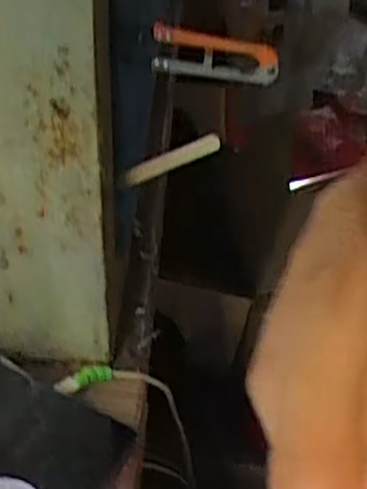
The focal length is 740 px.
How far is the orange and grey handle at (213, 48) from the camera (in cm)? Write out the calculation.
Opposite edges: (152, 37), (279, 62)
True size ~ 6.9 cm
Size in pixels = sqrt((279 - 152)**2 + (62 - 37)**2) = 129 px
Distance = focal length * true size / size in pixels = 740 * 6.9 / 129 = 39.6 cm
